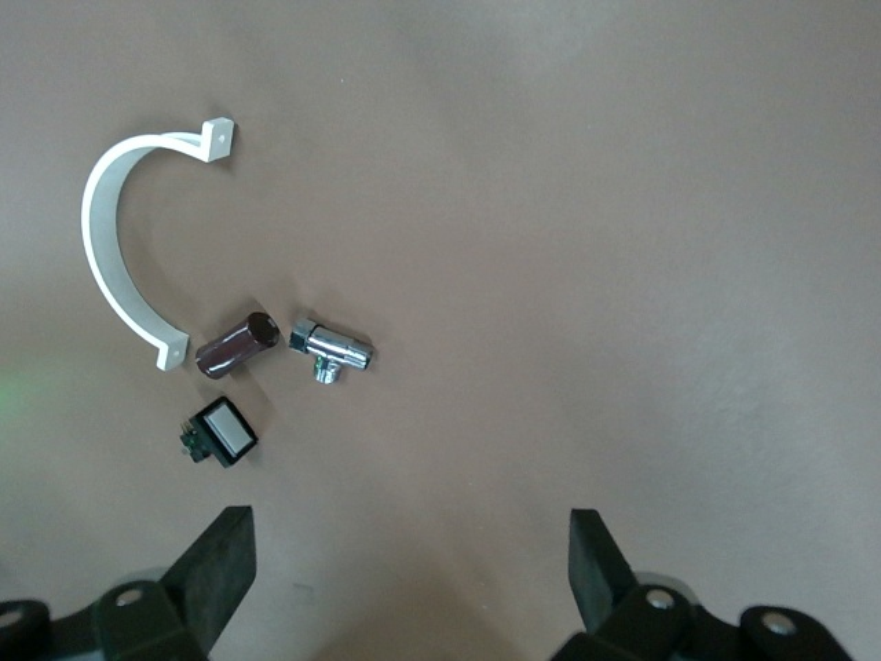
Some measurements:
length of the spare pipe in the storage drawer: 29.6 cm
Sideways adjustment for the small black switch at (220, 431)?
Left: 16.9 centimeters

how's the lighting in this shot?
it's a bit dim and uneven, with soft shadows around the objects.

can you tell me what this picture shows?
a few small items, including a white curved bracket, a dark brown cylinder, a shiny chrome fitting and a black part with a pale square face, lie on a plain greyish-brown surface with black gripper fingers at the bottom.

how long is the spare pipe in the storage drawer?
29.6 cm

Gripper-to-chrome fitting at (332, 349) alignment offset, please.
Left: 6.9 centimeters, up: 3.5 centimeters

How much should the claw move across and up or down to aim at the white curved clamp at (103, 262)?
Left: 24.6 centimeters, up: 9.7 centimeters

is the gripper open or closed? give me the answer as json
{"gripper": "open"}

